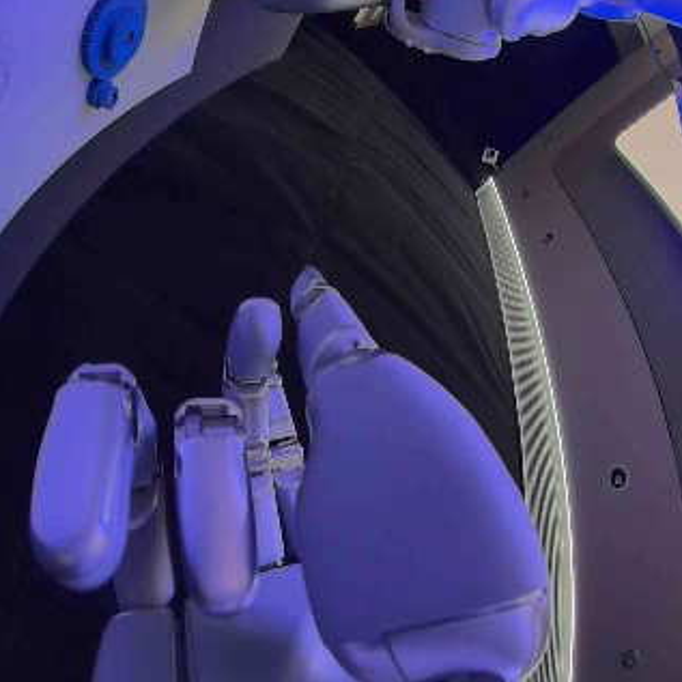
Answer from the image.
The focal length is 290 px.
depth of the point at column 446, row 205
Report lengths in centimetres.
189.3
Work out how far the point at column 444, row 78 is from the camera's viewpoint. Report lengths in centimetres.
220.0
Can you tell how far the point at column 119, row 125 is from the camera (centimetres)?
21.4
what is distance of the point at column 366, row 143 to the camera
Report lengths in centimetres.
152.4
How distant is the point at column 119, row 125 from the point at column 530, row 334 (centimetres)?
195.1
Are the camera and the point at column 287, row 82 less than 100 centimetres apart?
nope
